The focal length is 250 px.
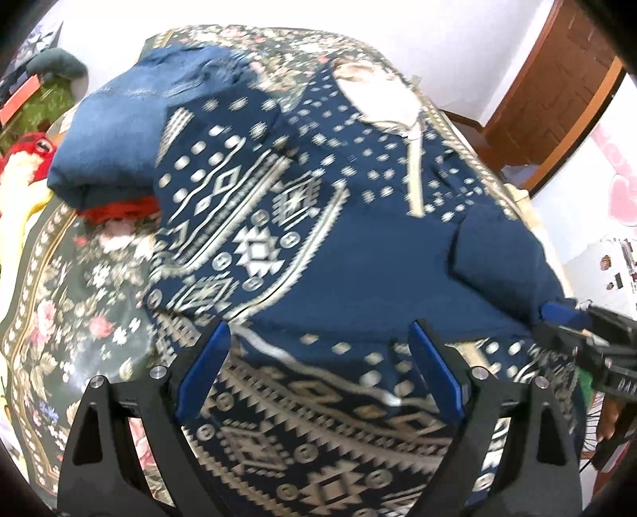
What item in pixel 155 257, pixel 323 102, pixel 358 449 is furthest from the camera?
pixel 323 102

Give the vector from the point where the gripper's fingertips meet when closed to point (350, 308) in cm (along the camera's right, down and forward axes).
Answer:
(2.1, -0.2, 2.3)

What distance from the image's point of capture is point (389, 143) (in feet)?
0.807

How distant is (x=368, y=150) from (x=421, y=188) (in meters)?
0.069

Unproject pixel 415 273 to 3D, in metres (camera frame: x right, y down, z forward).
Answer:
(0.074, 0.012, 0.175)

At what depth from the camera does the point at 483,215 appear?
0.222 metres

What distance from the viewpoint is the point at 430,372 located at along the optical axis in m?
0.080

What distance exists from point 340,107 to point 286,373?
11.21 inches

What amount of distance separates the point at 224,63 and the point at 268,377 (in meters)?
0.280

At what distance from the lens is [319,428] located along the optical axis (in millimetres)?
110

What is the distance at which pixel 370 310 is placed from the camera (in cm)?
15.2

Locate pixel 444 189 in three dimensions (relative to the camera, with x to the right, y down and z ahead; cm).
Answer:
(14.0, -7.5, 23.8)

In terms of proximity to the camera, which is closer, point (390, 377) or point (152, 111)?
point (390, 377)

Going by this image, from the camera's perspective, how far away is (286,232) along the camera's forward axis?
0.605 ft

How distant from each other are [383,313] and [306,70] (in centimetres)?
45.7

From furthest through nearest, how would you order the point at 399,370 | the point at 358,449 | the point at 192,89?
the point at 192,89 → the point at 399,370 → the point at 358,449

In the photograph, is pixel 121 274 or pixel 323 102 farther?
pixel 323 102

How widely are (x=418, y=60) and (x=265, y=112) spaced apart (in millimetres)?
1597

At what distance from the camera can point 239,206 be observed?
0.172 m

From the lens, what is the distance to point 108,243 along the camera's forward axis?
0.639ft

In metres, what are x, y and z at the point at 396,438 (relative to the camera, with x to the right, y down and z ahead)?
(0.041, 0.094, 0.096)

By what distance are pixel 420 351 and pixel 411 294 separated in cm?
7.5

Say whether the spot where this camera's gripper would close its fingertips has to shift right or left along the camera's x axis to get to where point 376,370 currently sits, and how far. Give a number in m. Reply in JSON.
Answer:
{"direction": "right", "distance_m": 0.033}

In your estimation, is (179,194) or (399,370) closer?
(399,370)

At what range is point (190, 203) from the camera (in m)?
0.157

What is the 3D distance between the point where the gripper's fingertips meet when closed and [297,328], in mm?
18

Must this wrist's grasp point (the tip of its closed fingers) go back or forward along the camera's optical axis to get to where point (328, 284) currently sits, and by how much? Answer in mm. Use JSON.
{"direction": "forward", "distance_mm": 34}
